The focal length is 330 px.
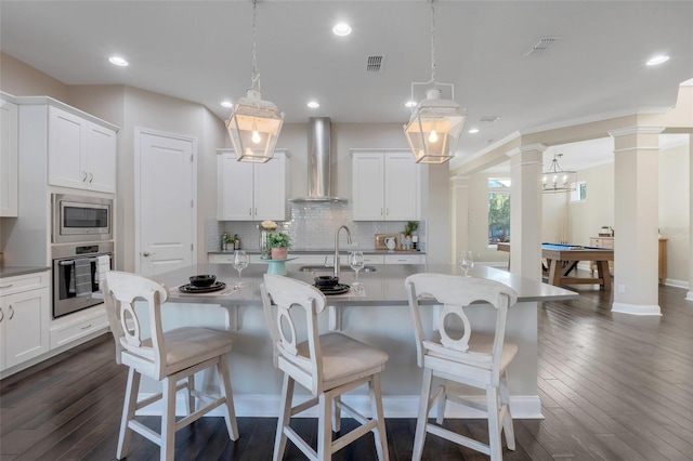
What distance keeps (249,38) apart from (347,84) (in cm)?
124

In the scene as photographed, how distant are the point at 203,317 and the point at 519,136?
545 cm

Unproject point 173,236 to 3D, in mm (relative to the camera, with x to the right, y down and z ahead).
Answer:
(-2132, 74, 4109)

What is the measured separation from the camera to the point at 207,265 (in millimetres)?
2984

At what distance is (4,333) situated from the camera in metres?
2.61

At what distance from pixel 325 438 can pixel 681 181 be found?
8629mm

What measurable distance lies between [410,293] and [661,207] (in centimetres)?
839

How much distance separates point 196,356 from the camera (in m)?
1.69

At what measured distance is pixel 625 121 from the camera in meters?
4.61

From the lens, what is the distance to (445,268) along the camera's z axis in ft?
9.39

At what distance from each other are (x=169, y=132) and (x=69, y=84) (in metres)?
1.15

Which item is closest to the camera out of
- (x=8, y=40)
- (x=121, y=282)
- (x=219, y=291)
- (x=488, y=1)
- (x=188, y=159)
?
(x=121, y=282)

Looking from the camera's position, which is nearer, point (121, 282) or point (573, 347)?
point (121, 282)

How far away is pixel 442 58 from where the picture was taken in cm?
317

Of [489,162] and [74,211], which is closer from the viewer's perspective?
[74,211]

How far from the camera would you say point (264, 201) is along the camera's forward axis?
4.84 metres

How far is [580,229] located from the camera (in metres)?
9.09

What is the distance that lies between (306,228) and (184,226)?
175 centimetres

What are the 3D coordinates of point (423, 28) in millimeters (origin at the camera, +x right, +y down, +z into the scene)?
(626, -1633, 2691)

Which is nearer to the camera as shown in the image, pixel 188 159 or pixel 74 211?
pixel 74 211

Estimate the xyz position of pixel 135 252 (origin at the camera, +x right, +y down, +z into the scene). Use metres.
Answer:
(-2.42, 0.25, 3.82)

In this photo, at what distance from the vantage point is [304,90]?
12.9ft

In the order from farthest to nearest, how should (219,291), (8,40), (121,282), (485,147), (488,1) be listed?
(485,147), (8,40), (488,1), (219,291), (121,282)
